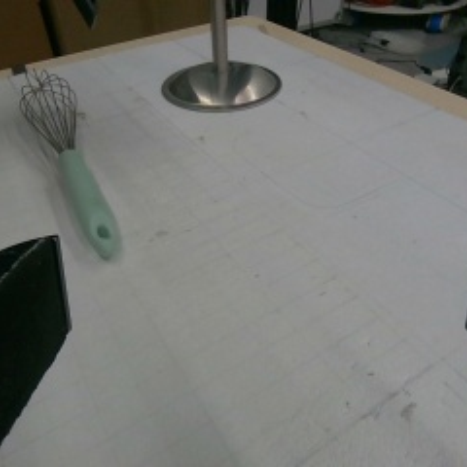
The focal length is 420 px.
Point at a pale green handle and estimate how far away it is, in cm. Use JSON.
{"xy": [92, 209], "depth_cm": 31.2}
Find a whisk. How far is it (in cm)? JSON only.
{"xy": [47, 104], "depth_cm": 50.7}
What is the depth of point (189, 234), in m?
0.319
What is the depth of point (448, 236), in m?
0.305
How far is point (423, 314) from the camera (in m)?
0.255
